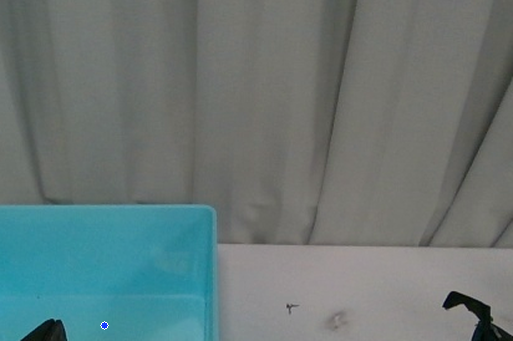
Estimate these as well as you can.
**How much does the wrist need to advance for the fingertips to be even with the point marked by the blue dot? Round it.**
About 11 inches along the axis.

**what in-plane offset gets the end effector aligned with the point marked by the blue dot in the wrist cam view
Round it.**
Jog 4 inches to the left and 10 inches down.

